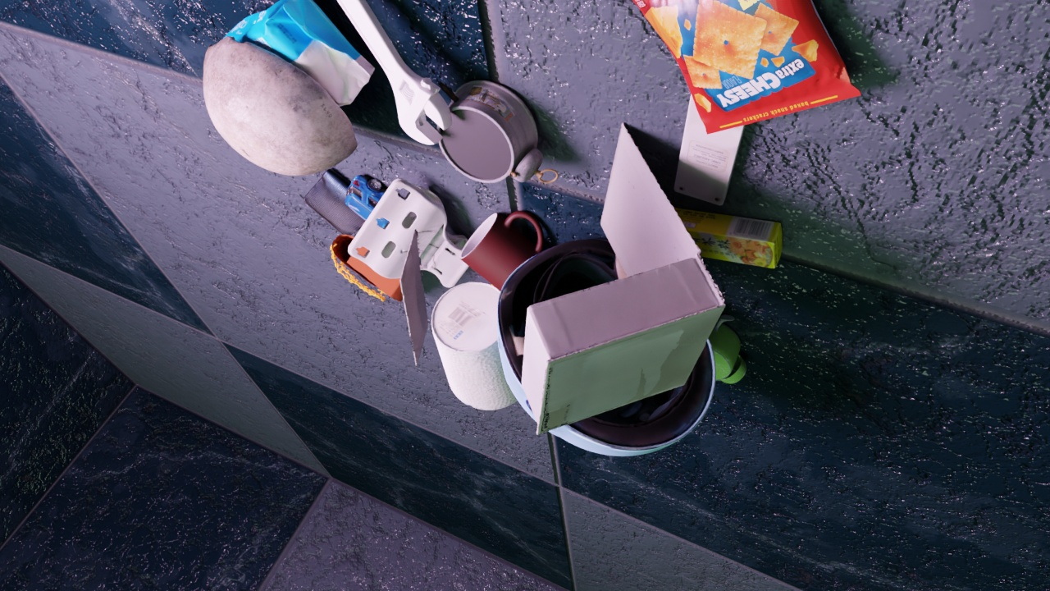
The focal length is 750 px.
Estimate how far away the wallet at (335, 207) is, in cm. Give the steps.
Edges: (316, 182), (363, 222)
Physical size ≈ 8.9 cm
Apparent size = √((363 − 316)² + (222 − 182)²) = 62 px
Distance from the camera = focal length × physical size / apparent size = 750 × 8.9 / 62 = 107.7 cm
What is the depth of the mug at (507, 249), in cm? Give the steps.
Edges: (473, 271), (534, 214)
Physical size ≈ 10.3 cm
Apparent size = √((534 − 473)² + (271 − 214)²) = 83 px
Distance from the camera = focal length × physical size / apparent size = 750 × 10.3 / 83 = 93.1 cm
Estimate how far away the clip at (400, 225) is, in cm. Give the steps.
Edges: (369, 213), (462, 275)
Physical size ≈ 14.6 cm
Apparent size = √((462 − 369)² + (275 − 213)²) = 112 px
Distance from the camera = focal length × physical size / apparent size = 750 × 14.6 / 112 = 97.8 cm
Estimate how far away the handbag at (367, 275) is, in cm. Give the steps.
Edges: (329, 247), (422, 294)
Physical size ≈ 15.2 cm
Apparent size = √((422 − 329)² + (294 − 247)²) = 104 px
Distance from the camera = focal length × physical size / apparent size = 750 × 15.2 / 104 = 109.6 cm
